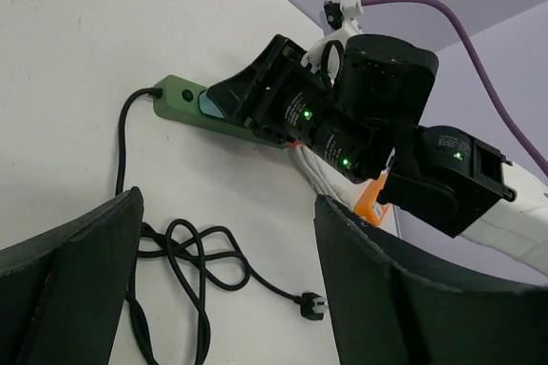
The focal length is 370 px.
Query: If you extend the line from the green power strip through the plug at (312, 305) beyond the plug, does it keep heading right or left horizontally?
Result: right
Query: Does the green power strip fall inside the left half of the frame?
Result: yes
